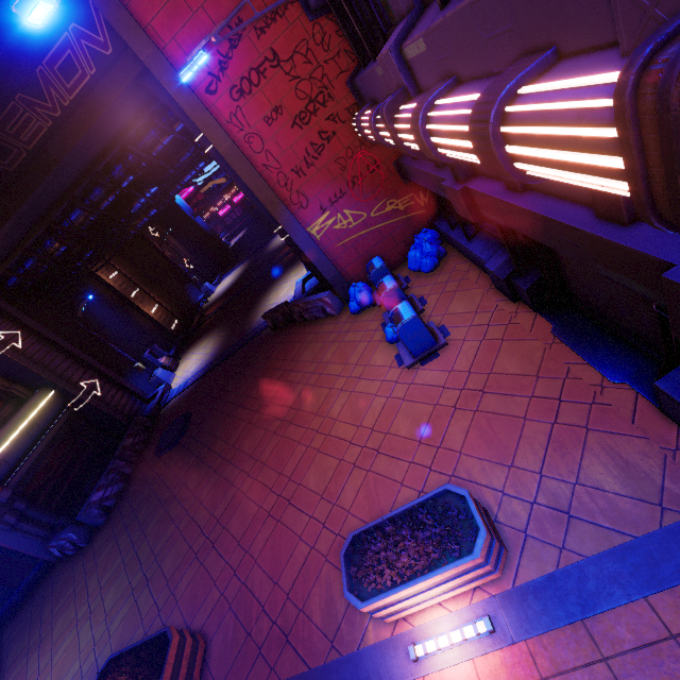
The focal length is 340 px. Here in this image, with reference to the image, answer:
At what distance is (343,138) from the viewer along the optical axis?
32.7 ft

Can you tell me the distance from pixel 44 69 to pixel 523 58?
1355cm

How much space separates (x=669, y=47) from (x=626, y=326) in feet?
17.3

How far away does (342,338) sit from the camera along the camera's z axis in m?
11.4

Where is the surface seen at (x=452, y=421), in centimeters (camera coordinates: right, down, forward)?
(220, 159, 666)

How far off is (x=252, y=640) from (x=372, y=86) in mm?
11499

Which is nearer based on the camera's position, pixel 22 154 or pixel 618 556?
pixel 618 556

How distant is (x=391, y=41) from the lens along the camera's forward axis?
5.10 m

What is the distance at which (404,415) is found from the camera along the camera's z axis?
7496 mm

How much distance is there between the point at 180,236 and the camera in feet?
118

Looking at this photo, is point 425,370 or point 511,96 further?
point 425,370

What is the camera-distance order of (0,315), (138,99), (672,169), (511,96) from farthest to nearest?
1. (0,315)
2. (138,99)
3. (511,96)
4. (672,169)

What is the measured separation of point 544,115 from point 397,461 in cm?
602

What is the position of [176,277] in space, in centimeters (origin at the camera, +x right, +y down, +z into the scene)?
(-1447, -552, 3017)

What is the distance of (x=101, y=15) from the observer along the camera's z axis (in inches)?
370

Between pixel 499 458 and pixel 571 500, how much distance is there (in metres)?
1.12

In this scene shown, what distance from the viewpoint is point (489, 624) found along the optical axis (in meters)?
4.25

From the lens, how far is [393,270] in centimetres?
1237

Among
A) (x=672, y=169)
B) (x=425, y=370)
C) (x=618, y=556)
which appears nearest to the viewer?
(x=672, y=169)

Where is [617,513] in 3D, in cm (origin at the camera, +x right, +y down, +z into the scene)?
(350, 219, 429)

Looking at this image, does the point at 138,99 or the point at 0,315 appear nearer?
the point at 138,99

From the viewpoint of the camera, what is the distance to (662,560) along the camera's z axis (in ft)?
12.4

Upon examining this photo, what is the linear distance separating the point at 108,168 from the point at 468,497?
17.7m
